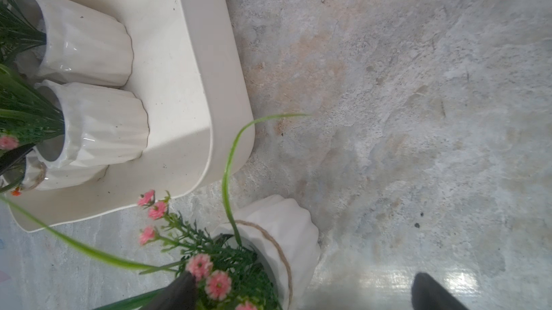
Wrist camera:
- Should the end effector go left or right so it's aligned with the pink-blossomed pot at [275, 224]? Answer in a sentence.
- Relative to my fingers, the pink-blossomed pot at [275, 224] is on my left.
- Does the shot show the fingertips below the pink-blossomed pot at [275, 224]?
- Yes.
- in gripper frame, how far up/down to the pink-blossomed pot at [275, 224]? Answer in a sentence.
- The up/down offset of the pink-blossomed pot at [275, 224] from the tool axis, in the gripper's own frame, is 1.5 inches down.
